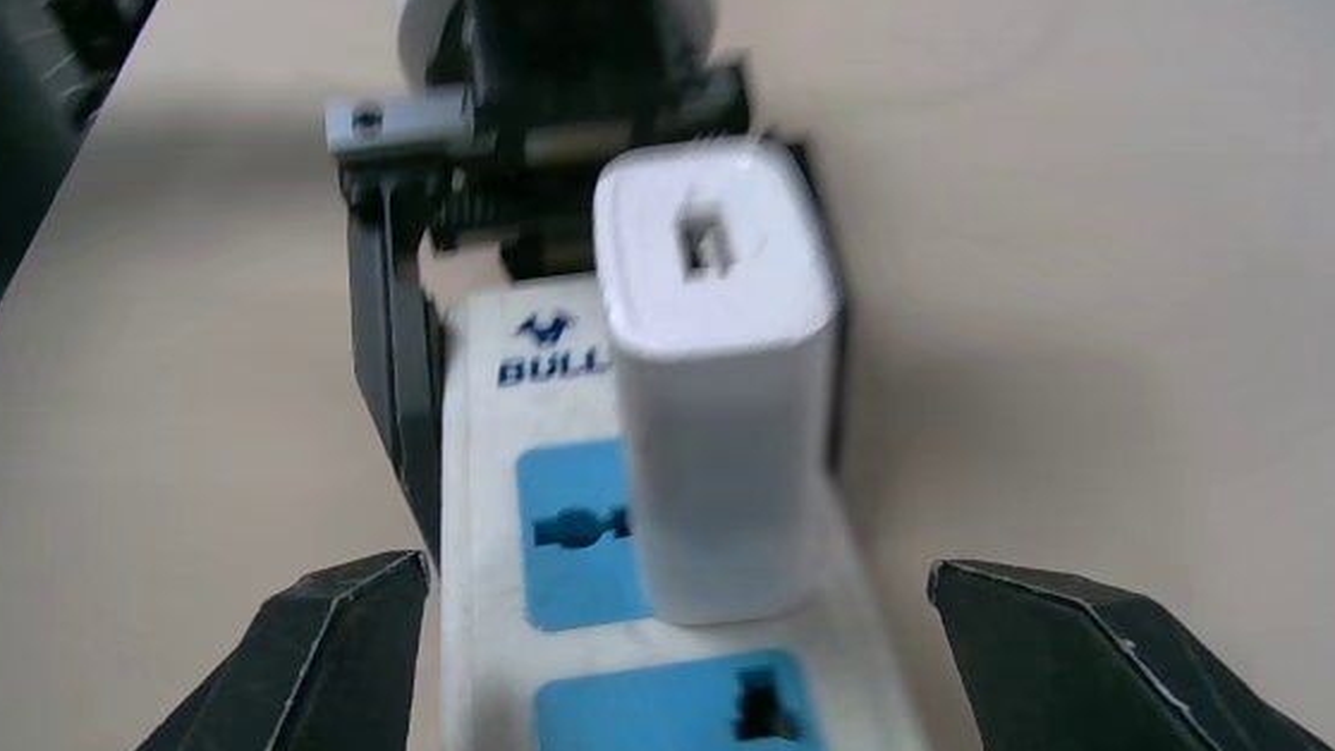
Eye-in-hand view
Tip to tip, the white block measures about 5.8 cm.
The true width of the white block is 2.2 cm.
